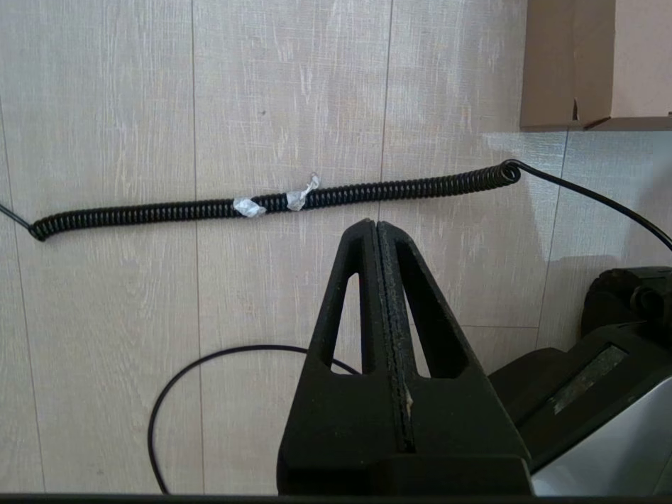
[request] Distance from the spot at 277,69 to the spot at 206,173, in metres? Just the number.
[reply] 0.142
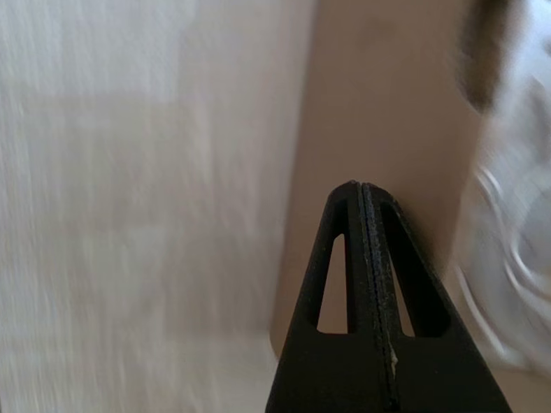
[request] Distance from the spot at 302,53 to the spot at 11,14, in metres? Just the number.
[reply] 0.113
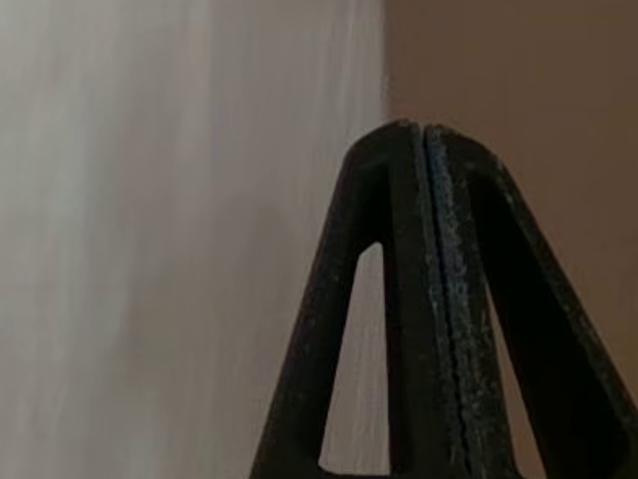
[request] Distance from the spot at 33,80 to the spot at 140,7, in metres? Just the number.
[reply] 0.021
